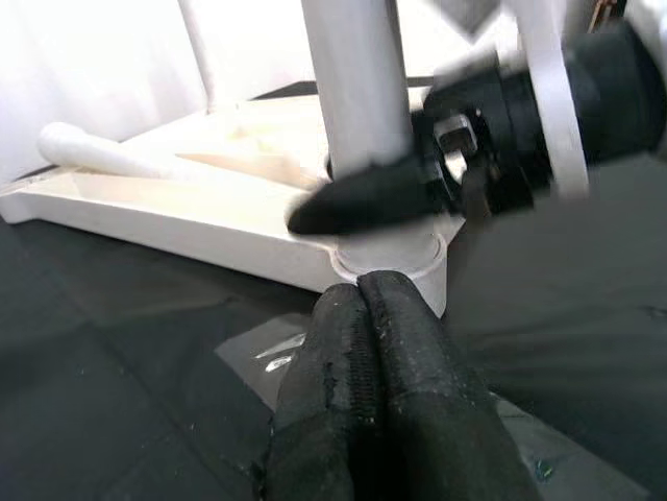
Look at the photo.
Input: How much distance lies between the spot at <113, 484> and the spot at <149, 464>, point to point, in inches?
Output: That's roughly 0.5 inches.
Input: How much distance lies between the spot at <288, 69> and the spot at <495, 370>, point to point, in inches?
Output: That's roughly 35.4 inches.
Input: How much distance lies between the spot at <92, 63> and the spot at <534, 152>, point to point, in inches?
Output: That's roughly 30.1 inches.
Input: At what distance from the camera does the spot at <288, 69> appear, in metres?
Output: The camera is 0.927 metres from the spot at <288, 69>.
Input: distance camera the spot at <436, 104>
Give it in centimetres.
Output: It's roughly 14.8 centimetres from the lens.
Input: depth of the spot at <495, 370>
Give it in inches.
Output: Roughly 6.6 inches.
